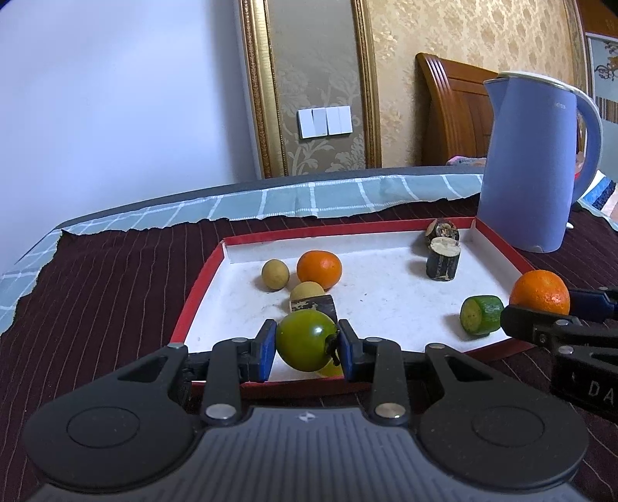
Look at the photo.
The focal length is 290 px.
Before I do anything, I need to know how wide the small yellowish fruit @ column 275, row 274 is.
About 2.7 centimetres.
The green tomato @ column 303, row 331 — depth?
It's about 13.7 centimetres away.
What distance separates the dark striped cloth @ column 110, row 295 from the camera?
It's roughly 30.8 centimetres from the lens.
